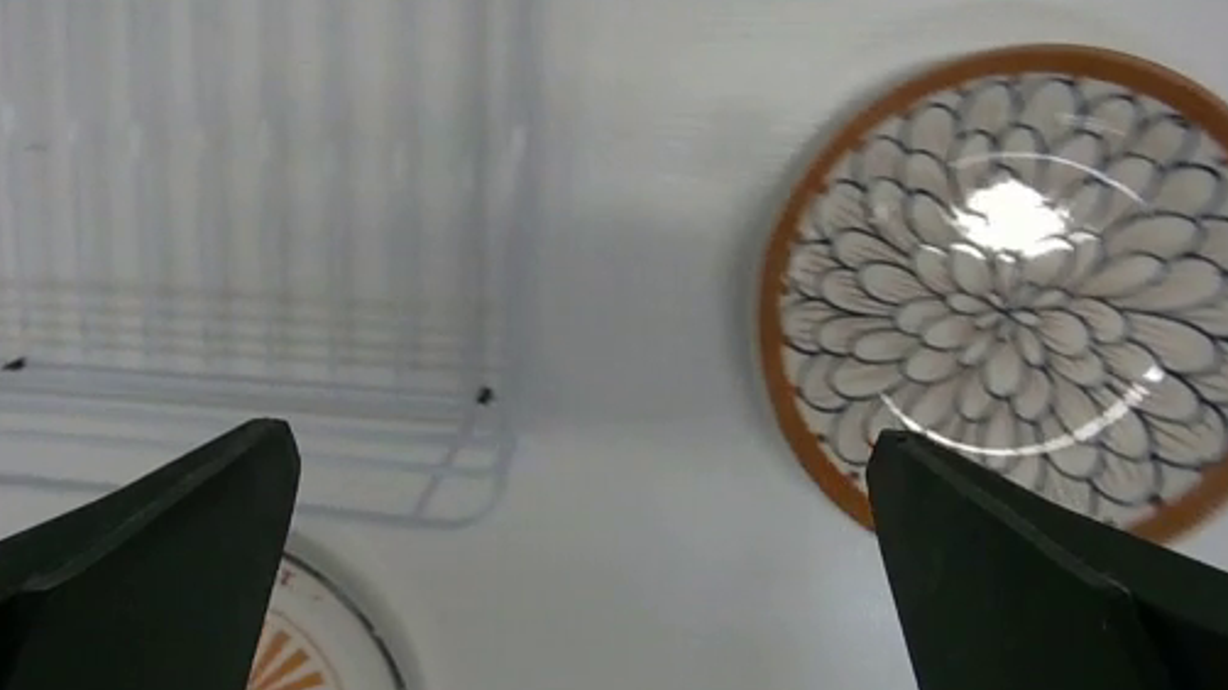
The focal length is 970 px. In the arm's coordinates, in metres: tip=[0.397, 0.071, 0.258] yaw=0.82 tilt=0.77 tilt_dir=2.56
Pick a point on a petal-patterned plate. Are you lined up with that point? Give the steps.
Petal-patterned plate: at (1045, 265)
Spot straight below the gripper: (682, 298)
Gap right in the picture ≈ 0.148 m
Gap up in the picture ≈ 0.013 m
Picture right, in the arm's axes = (cos(yaw), sin(yaw)) = (cos(0.82), sin(0.82)) = (0.682, 0.731)
Picture up, in the arm's axes = (-sin(yaw), cos(yaw)) = (-0.731, 0.682)
Move = gap right × picture right + gap up × picture up = 0.148 × (0.682, 0.731) + 0.013 × (-0.731, 0.682) = (0.091, 0.117) m
New position = tip + move = (0.397, 0.071) + (0.091, 0.117) = (0.488, 0.188) m
Distance to move = √(0.091² + 0.117²) = 0.148 m
Lined up (within 0.02 m)? 0.148 ≥ 0.02, so no
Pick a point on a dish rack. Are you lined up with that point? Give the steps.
Dish rack: at (192, 99)
Spot straight below the gripper: (682, 298)
Gap right in the picture ≈ -0.220 m
Gap up in the picture ≈ 0.090 m
Picture right, in the arm's axes = (cos(yaw), sin(yaw)) = (cos(0.82), sin(0.82)) = (0.682, 0.731)
Picture up, in the arm's axes = (-sin(yaw), cos(yaw)) = (-0.731, 0.682)
Move = gap right × picture right + gap up × picture up = -0.220 × (0.682, 0.731) + 0.090 × (-0.731, 0.682) = (-0.216, -0.099) m
New position = tip + move = (0.397, 0.071) + (-0.216, -0.099) = (0.181, -0.028) m
Distance to move = √((-0.216)² + (-0.099)²) = 0.238 m
Lined up (within 0.02 m)? 0.238 ≥ 0.02, so no
